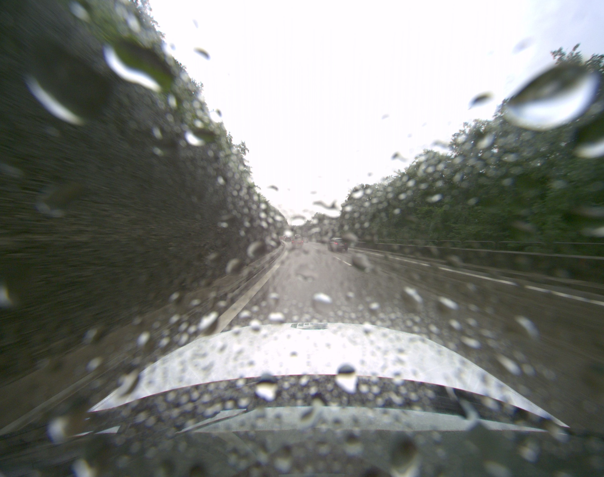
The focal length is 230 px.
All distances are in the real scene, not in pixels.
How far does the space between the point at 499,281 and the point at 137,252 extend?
9941mm

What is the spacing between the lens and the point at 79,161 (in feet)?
12.0

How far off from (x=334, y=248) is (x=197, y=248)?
18.5 meters

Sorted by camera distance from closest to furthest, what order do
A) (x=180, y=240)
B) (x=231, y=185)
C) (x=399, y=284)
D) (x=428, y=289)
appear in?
(x=180, y=240) < (x=428, y=289) < (x=399, y=284) < (x=231, y=185)

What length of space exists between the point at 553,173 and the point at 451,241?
9.93 m

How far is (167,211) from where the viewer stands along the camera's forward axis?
578 cm

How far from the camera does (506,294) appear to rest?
5793 millimetres

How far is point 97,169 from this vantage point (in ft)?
12.9

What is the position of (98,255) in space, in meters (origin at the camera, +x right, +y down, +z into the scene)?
(-3.21, 0.28, 3.50)

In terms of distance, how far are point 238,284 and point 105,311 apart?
12.5ft

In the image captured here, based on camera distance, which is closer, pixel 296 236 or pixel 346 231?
pixel 296 236

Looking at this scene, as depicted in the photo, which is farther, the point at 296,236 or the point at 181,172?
the point at 296,236

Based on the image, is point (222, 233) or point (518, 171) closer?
point (222, 233)

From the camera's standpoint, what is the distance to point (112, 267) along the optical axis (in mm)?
3718

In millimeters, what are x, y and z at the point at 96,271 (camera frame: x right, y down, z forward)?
(-3168, 518, 3412)

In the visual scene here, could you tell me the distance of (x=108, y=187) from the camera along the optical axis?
13.3ft

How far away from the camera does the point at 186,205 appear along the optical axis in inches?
269

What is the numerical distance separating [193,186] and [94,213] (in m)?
4.38

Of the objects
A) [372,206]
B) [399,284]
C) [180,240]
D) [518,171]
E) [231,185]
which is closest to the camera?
[180,240]

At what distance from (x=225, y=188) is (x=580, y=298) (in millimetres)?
13013

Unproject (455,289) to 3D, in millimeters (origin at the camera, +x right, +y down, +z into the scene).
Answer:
(4188, 1443, 6326)

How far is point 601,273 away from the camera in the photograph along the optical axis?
622 centimetres

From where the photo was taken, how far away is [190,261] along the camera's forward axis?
6.04 m
